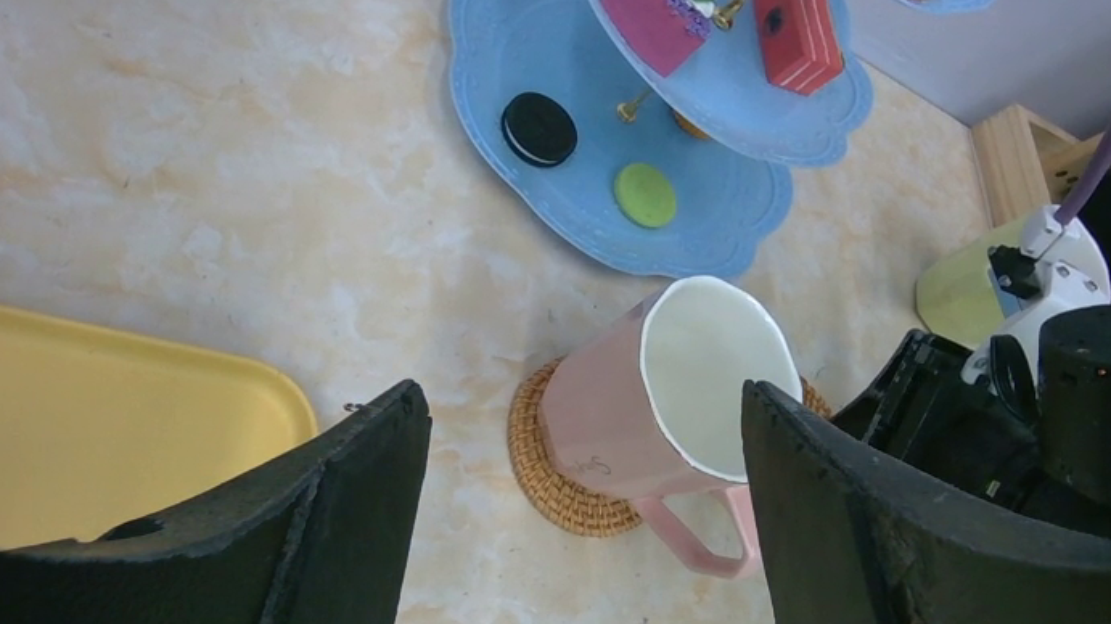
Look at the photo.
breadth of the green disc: 0.04 meters
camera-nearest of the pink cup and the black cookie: the pink cup
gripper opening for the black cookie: 0.05 meters
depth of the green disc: 0.44 meters
